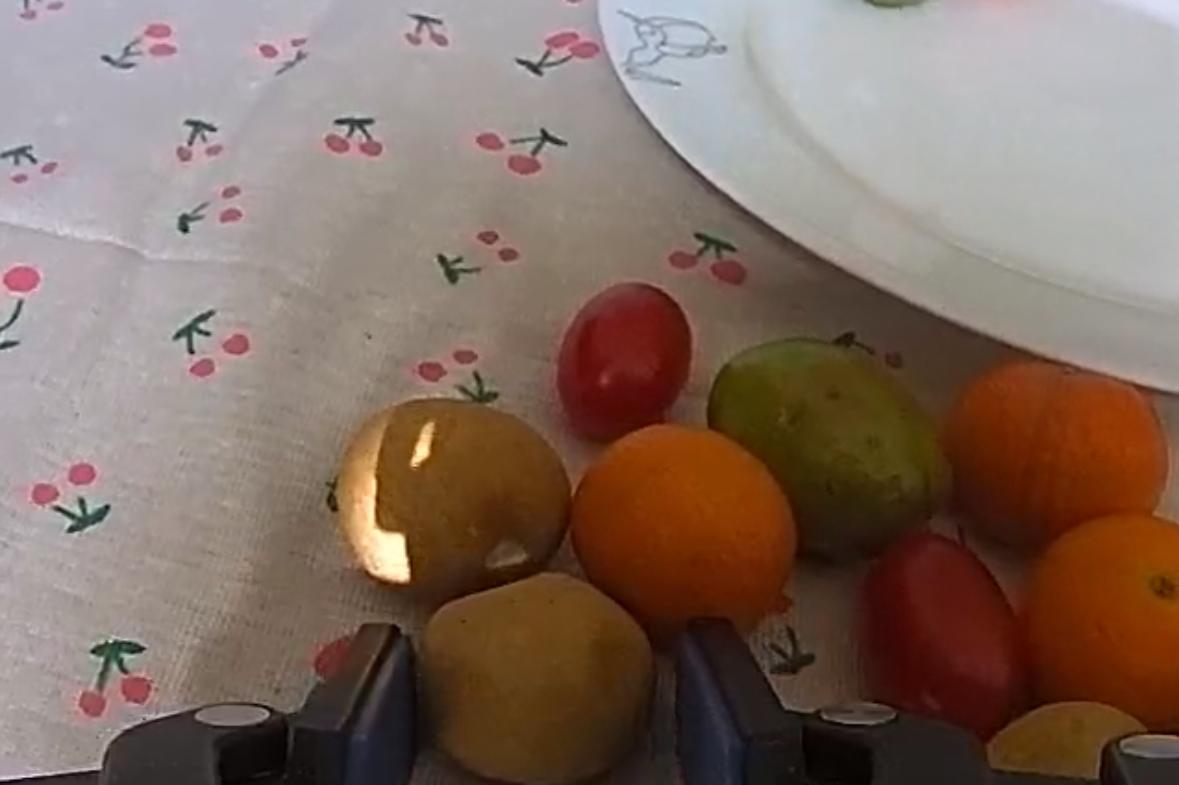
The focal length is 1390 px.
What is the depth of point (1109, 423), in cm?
18.9
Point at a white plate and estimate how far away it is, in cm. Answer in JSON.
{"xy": [1146, 167], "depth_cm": 26.9}
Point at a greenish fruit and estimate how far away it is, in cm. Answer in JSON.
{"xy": [857, 460], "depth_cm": 18.4}
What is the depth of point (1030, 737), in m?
0.146
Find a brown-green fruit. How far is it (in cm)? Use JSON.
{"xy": [458, 493], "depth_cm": 17.2}
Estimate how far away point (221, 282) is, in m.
0.222
